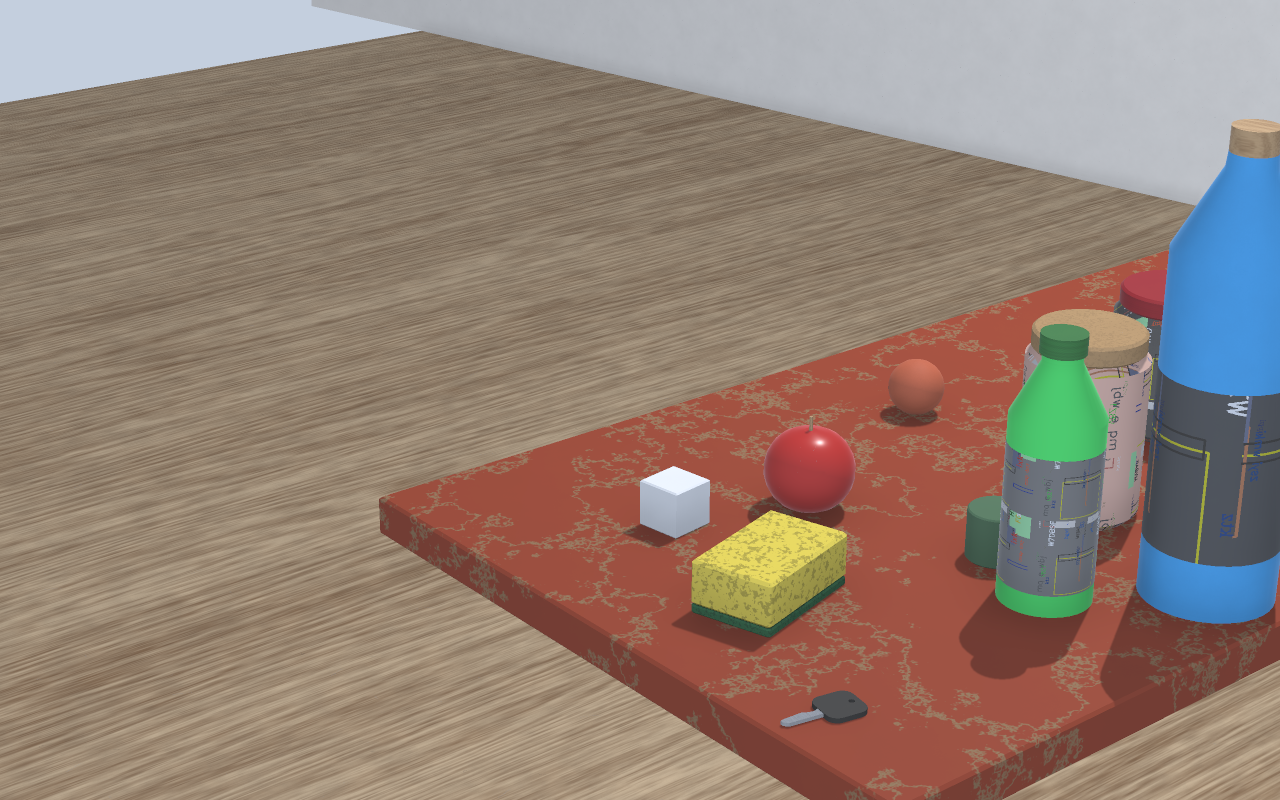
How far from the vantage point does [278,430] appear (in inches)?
152.10

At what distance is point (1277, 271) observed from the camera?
1.328 m

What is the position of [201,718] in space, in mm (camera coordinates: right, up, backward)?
(-580, -421, -2975)

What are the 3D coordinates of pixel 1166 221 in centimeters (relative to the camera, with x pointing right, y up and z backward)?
(116.0, 39.3, -495.3)

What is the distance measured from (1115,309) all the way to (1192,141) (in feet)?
11.462

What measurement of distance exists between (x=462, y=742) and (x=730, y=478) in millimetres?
1392

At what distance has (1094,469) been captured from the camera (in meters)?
1.391

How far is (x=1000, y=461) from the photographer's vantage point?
164.6 centimetres

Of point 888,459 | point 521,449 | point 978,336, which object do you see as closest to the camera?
point 888,459

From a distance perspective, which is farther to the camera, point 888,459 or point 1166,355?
point 888,459

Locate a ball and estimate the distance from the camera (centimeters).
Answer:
(916,386), 170.1 centimeters

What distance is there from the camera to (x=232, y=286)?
4.540m

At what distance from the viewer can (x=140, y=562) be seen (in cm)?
339.7

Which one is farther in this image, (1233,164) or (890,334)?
(890,334)

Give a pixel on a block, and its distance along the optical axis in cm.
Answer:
[674,502], 151.5 cm

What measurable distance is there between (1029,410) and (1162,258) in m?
0.740

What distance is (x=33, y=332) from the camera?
169.13 inches

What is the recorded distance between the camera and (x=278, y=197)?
509.4cm

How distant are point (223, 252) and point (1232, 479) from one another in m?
3.598
